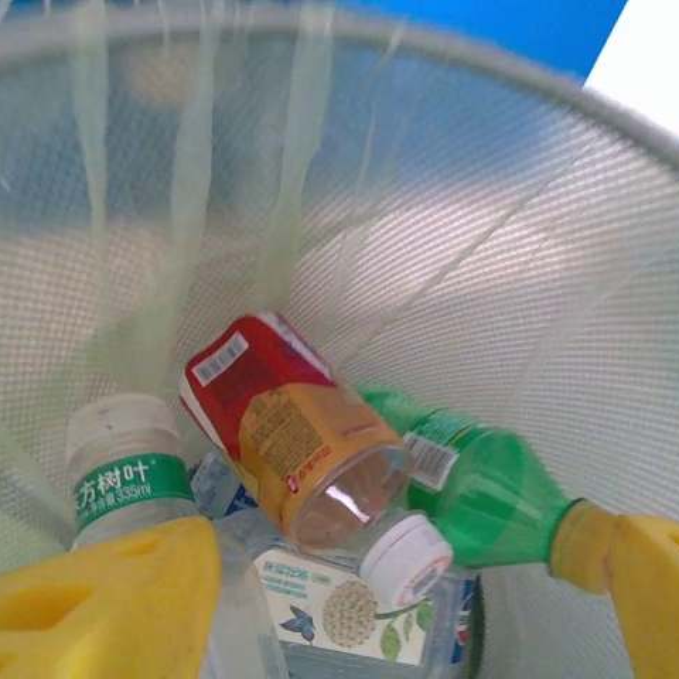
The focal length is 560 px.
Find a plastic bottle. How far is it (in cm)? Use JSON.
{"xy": [323, 466], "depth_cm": 19.2}
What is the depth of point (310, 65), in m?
0.159
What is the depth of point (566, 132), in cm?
16.6
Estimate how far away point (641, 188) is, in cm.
16.3
